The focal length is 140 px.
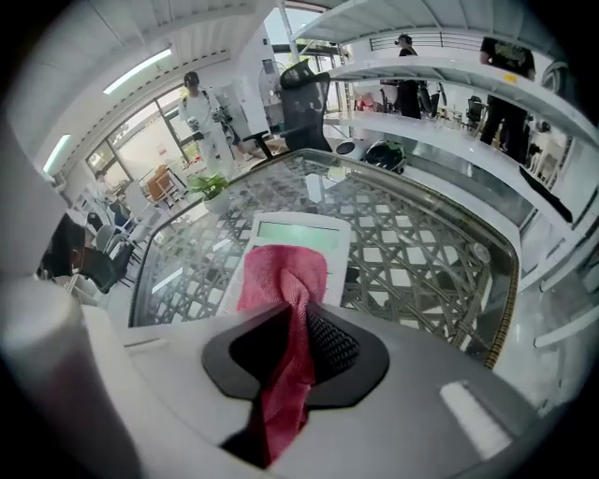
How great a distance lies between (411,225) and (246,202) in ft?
1.12

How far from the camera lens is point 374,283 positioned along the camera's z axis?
0.482ft

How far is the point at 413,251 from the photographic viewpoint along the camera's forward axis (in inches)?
6.19

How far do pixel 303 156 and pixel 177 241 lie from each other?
1.483 ft

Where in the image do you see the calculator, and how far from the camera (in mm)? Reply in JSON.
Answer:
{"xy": [300, 231], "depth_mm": 156}

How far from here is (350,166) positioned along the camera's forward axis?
1.083ft

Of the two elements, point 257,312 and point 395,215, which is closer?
point 257,312

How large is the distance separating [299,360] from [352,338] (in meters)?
0.06

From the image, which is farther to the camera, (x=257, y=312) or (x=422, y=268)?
(x=422, y=268)

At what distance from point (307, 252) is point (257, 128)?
439.1cm

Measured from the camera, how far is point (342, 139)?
63.40 inches

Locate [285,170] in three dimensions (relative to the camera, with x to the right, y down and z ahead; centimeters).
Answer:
(-4.3, -18.8, 40.1)

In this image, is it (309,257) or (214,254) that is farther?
(214,254)

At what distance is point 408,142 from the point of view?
1.00 metres

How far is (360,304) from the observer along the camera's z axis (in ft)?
0.45

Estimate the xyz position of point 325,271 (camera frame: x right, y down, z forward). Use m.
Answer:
(0.023, 0.036, 0.127)

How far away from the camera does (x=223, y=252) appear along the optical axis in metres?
0.23

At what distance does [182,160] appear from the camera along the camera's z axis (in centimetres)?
292.0

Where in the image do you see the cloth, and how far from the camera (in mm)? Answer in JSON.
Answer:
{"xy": [283, 273], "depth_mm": 120}
